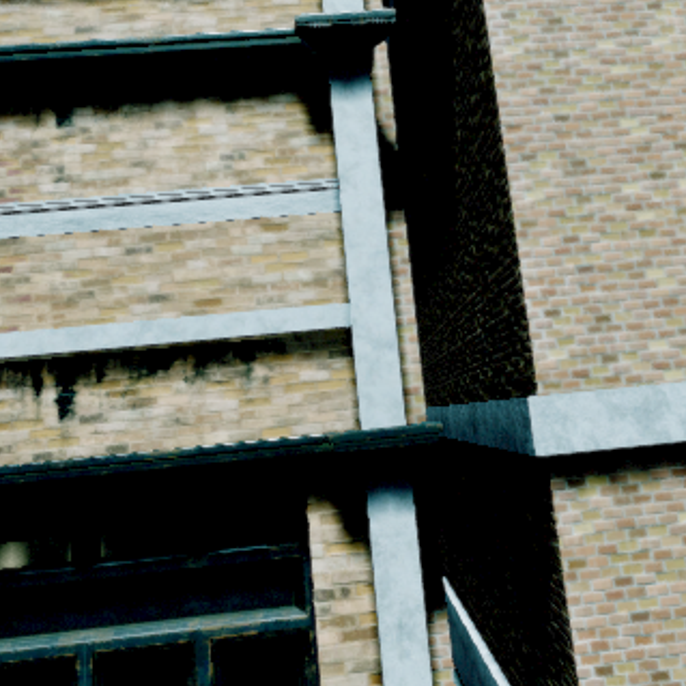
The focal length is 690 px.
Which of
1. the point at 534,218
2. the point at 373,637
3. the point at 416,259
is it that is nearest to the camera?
the point at 373,637

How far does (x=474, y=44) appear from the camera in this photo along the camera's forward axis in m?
5.45

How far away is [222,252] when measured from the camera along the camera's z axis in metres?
4.77

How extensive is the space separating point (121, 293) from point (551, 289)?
2.97 metres

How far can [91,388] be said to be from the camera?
15.4 ft

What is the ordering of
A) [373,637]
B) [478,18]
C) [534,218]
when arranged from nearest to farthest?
1. [373,637]
2. [534,218]
3. [478,18]

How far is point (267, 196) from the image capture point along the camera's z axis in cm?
479

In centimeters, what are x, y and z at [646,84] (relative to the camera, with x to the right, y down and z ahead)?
(230, -197, 492)

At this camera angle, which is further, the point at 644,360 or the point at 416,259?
the point at 416,259

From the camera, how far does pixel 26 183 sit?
483 cm

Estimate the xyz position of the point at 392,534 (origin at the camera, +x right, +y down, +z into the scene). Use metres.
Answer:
(0.32, 1.17, 4.43)

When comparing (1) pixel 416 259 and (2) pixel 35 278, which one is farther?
(1) pixel 416 259

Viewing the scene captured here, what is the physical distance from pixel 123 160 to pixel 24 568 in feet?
9.15

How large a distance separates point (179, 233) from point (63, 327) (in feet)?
3.19

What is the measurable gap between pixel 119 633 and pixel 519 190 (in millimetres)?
3999

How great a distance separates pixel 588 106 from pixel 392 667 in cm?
405

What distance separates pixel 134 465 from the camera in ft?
14.6

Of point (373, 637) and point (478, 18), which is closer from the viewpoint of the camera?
point (373, 637)

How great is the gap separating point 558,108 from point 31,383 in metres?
4.16

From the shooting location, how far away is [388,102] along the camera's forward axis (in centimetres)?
518

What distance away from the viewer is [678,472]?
183 inches

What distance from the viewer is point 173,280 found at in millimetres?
4758

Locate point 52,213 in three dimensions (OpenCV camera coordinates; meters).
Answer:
(-1.99, -0.92, 4.79)
